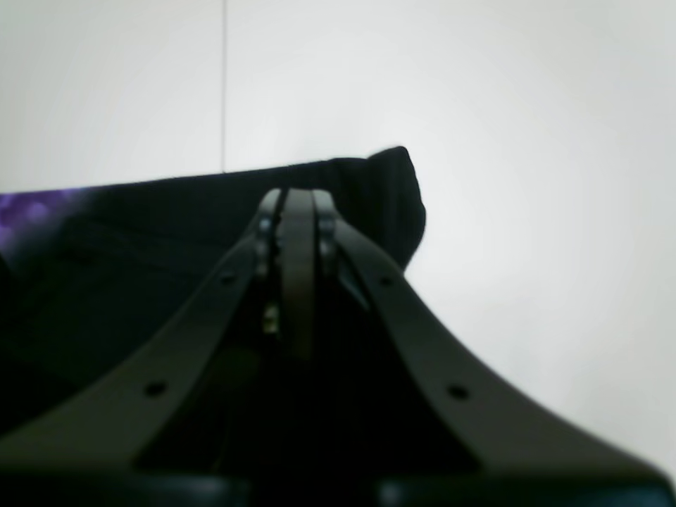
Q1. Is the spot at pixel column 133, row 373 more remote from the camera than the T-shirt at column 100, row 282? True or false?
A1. false

